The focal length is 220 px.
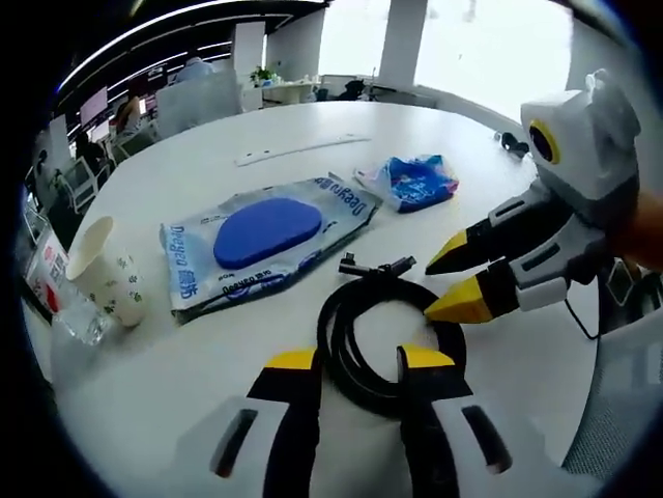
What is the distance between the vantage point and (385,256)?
201 mm

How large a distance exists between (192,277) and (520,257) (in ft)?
0.796

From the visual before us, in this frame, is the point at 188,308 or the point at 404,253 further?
the point at 404,253

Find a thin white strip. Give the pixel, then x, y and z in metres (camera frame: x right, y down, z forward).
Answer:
[285,153], at (-0.119, -0.183, 0.351)

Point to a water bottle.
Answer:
(52, 296)

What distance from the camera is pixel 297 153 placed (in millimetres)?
355

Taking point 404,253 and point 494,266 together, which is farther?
point 404,253

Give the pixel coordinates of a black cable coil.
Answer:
(337, 337)

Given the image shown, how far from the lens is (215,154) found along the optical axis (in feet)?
1.159

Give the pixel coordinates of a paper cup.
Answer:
(105, 276)

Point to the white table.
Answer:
(175, 363)

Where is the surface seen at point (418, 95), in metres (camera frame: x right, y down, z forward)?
(0.709, -1.701, 1.811)

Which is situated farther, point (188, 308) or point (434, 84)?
point (434, 84)

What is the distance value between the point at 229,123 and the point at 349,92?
2.092 meters

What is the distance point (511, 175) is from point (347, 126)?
472mm

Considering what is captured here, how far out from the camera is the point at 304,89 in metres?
2.628

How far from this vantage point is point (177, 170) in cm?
30.8

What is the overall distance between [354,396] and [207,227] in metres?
0.203

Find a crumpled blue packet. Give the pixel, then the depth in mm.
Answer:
(413, 182), 281 mm

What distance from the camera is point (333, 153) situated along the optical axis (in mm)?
363

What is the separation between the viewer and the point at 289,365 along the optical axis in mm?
90

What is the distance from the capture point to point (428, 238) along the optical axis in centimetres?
22.6

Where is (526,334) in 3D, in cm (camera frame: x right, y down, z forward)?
(16.8, 7.6, 15.0)
